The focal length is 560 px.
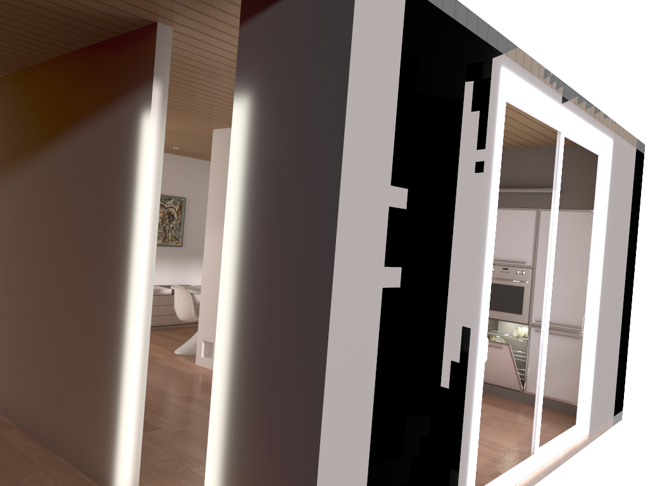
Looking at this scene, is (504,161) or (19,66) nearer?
(19,66)

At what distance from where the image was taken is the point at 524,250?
5974 mm

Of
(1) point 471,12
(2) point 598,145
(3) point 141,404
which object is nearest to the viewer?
(1) point 471,12

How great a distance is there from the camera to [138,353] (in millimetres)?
3180

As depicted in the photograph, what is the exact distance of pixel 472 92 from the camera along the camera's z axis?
297 centimetres

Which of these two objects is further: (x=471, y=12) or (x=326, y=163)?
(x=471, y=12)

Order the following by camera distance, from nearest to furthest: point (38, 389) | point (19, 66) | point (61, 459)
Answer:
point (61, 459), point (38, 389), point (19, 66)

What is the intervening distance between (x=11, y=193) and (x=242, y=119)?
2768mm

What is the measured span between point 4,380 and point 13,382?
188 mm

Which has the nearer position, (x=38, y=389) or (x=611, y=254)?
(x=38, y=389)

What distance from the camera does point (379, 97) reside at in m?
2.36

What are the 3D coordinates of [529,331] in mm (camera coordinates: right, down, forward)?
(2158, 928, 5897)

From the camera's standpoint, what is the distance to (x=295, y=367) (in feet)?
7.62

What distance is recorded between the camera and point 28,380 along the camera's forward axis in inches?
160

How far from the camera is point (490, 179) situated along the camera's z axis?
3192mm

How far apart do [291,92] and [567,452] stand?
3.87 metres

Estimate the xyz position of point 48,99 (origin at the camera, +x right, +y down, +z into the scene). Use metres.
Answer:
(-1.99, -1.04, 4.05)

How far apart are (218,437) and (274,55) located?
5.81ft

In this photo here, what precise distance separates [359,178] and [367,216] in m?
0.17

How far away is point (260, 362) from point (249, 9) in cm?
162

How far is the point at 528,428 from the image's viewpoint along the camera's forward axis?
5.04m

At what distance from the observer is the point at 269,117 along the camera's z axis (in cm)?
249

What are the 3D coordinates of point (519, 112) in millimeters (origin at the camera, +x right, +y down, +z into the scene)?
(1580, -1054, 4528)
